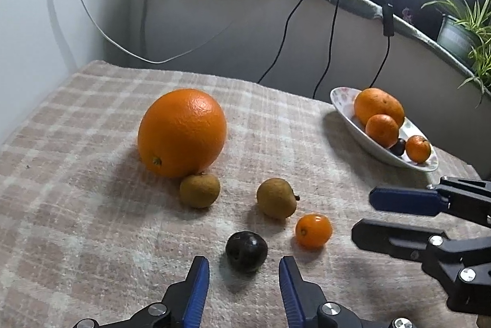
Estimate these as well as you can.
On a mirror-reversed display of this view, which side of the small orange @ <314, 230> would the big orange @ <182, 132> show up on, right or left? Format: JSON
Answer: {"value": "right"}
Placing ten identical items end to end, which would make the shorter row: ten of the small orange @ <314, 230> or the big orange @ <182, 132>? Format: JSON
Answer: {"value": "the small orange"}
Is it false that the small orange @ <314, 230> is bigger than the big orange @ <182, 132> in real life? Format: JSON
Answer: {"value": "yes"}
